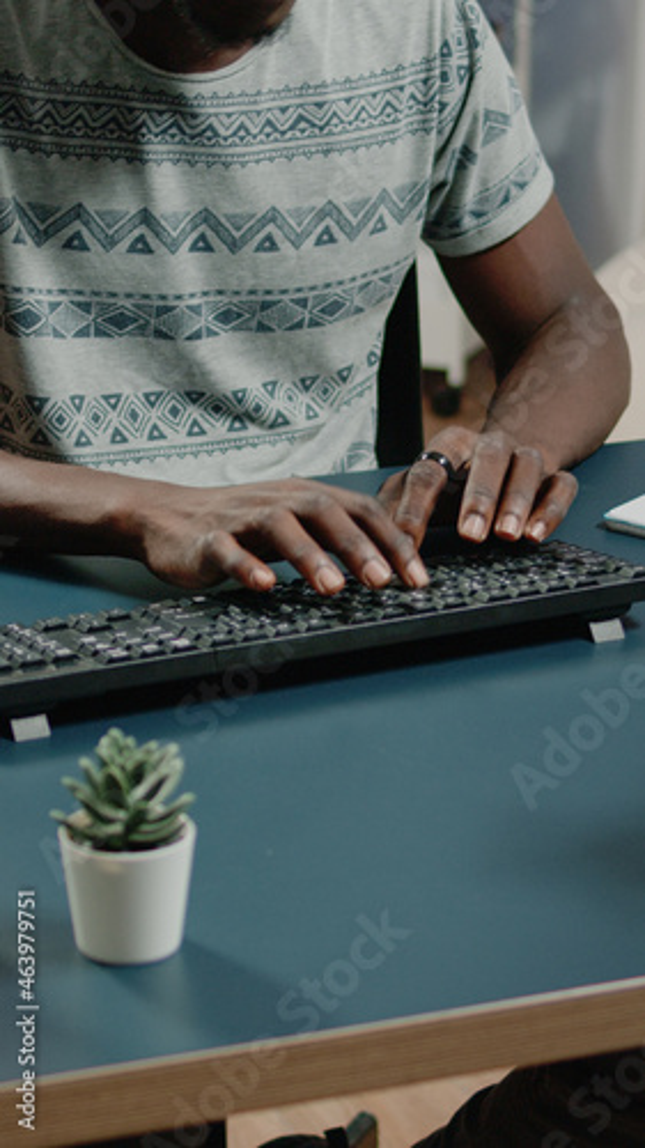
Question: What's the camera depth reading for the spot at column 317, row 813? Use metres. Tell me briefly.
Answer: Estimated at 1.29 m.

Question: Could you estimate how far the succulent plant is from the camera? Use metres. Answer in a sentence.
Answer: Its depth is about 1.14 m.

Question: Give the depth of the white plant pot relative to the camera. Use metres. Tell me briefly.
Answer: Somewhere near 1.14 m.

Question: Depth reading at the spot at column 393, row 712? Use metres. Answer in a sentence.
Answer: It's about 1.43 m away.

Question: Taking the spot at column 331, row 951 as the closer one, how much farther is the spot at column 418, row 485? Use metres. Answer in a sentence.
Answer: It's 0.54 m deeper.

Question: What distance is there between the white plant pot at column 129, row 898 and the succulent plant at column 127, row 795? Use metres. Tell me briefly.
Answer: Approximately 0.05 m.

